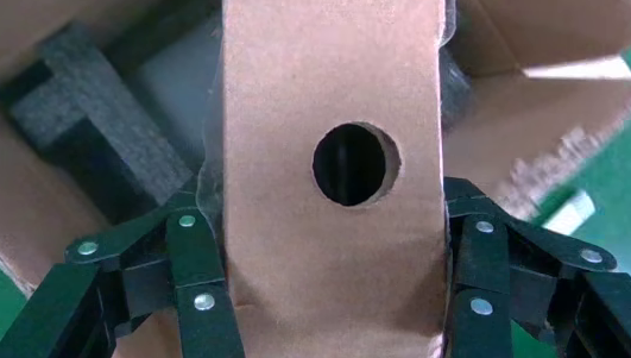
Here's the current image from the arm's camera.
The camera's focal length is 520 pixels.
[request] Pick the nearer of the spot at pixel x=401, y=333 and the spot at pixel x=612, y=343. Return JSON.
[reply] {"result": "spot at pixel x=612, y=343"}
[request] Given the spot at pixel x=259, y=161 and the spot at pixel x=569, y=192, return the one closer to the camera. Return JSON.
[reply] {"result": "spot at pixel x=259, y=161"}
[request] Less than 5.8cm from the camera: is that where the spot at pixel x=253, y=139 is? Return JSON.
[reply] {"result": false}
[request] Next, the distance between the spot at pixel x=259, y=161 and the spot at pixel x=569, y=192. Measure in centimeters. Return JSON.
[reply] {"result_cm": 60.8}
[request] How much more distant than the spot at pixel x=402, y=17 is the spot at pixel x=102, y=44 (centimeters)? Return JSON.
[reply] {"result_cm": 35.0}
